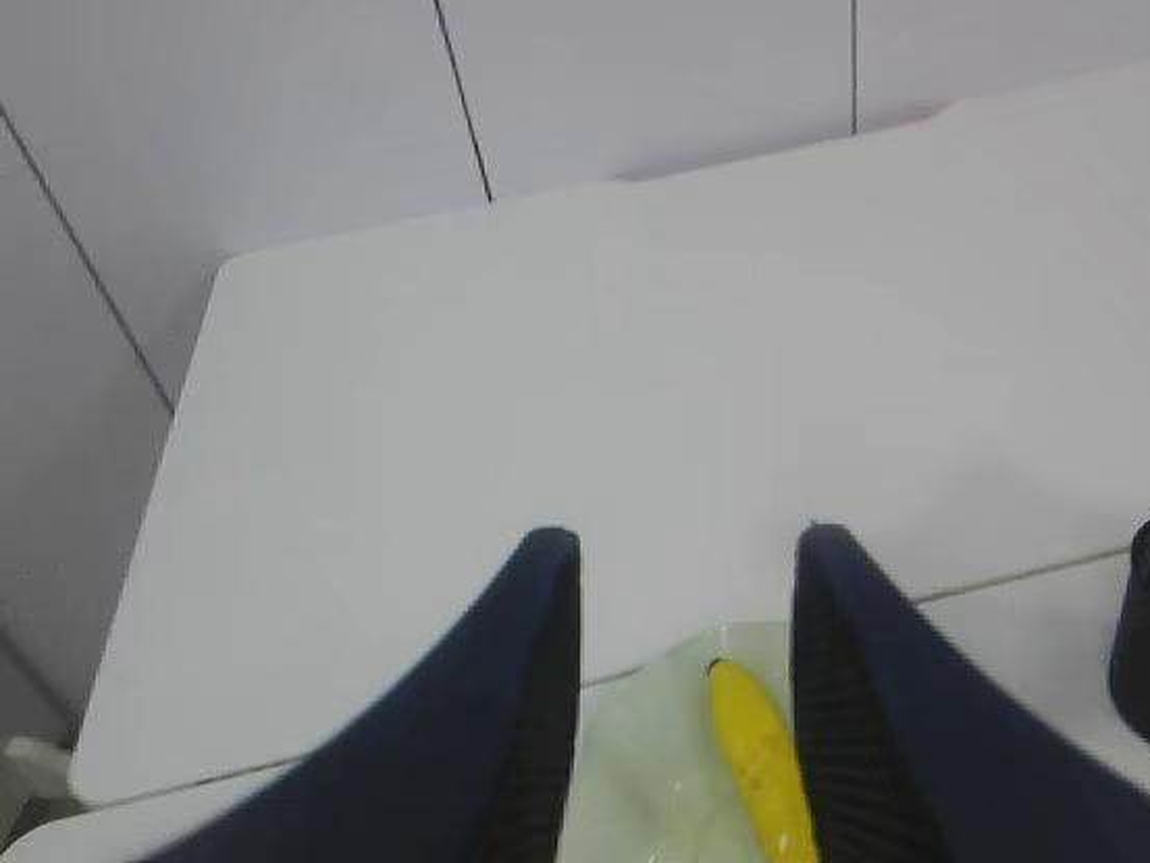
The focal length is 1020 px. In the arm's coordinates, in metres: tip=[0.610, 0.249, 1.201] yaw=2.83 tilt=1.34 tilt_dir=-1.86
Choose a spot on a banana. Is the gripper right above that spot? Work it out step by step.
Banana: pixel (760, 760)
Spot straight below the gripper: below the picture
Gap right in the picture ≈ 0.010 m
Gap up in the picture ≈ 0.222 m
Picture right, in the arm's axes = (cos(yaw), sin(yaw)) = (cos(2.83), sin(2.83)) = (-0.952, 0.307)
Picture up, in the arm's axes = (-sin(yaw), cos(yaw)) = (-0.307, -0.952)
Move = gap right × picture right + gap up × picture up = 0.010 × (-0.952, 0.307) + 0.222 × (-0.307, -0.952) = (-0.078, -0.208) m
New position = tip + move = (0.610, 0.249) + (-0.078, -0.208) = (0.532, 0.041) m
Distance to move = √((-0.078)² + (-0.208)²) = 0.222 m
Lined up (within 0.02 m)? 0.222 ≥ 0.02, so no
